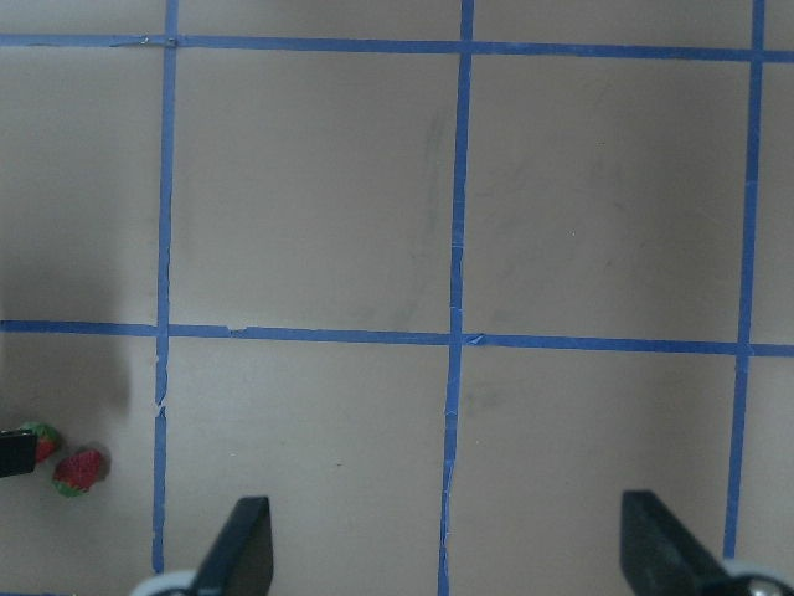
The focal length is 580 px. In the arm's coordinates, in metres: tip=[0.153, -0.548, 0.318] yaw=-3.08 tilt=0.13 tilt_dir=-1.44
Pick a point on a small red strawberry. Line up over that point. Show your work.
Small red strawberry: pixel (76, 474)
Where the gripper would land: (422, 378)
Gap right in the picture ≈ -0.280 m
Gap up in the picture ≈ -0.069 m
Picture right, in the arm's axes = (cos(yaw), sin(yaw)) = (cos(-3.08), sin(-3.08)) = (-0.998, -0.062)
Picture up, in the arm's axes = (-sin(yaw), cos(yaw)) = (0.062, -0.998)
Move = gap right * picture right + gap up * picture up = -0.280 * (-0.998, -0.062) + (-0.069) * (0.062, -0.998) = (0.275, 0.086) m
Goal = tip + move = (0.153, -0.548) + (0.275, 0.086) = (0.428, -0.462) m
Distance to move = sqrt(0.275^2 + 0.086^2) = 0.288 m
Already lined up (within 0.02 m)? 0.288 >= 0.02, so no
